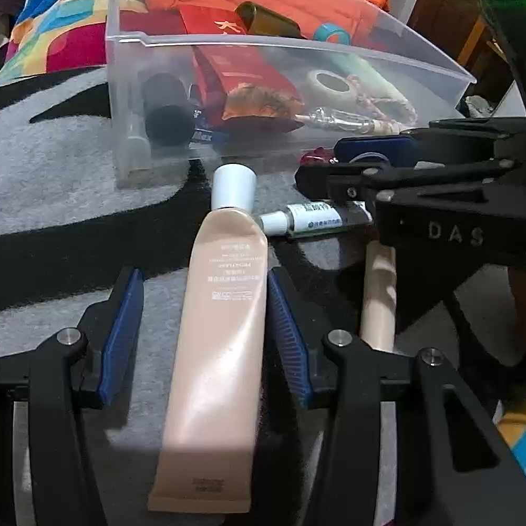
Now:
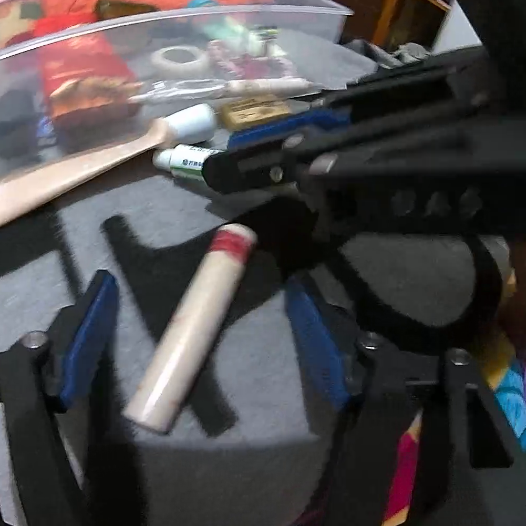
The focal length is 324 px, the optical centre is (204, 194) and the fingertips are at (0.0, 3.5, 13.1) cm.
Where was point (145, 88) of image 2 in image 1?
[309, 110]
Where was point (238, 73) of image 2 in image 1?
[376, 113]
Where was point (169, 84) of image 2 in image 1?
[328, 112]
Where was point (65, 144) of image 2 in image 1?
[222, 145]
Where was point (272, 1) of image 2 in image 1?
[411, 53]
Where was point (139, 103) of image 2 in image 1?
[302, 122]
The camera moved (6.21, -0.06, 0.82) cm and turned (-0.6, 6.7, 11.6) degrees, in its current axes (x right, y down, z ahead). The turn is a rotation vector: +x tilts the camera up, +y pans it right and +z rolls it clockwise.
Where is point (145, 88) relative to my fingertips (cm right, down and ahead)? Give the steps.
Match in image 1: (309, 110)
Lens distortion: too large to triangulate
Estimated depth ≈ 16.7 cm
Right of the camera ≈ -3.2 cm
Down from the camera ≈ -5.7 cm
From the fingertips = (right, down, depth) − fingertips = (-3.2, -5.7, 16.7) − (0.0, 3.5, 13.1) = (-3.2, -9.2, 3.6) cm
Would the fingertips close on that exact spot? no
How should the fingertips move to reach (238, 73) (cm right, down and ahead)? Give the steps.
Match in image 1: (376, 113)
Lens distortion: too large to triangulate
Estimated depth ≈ 18.8 cm
Right of the camera ≈ 2.1 cm
Down from the camera ≈ -7.4 cm
From the fingertips = (right, down, depth) − fingertips = (2.1, -7.4, 18.8) − (0.0, 3.5, 13.1) = (2.1, -10.9, 5.7) cm
Would the fingertips close on that exact spot? no
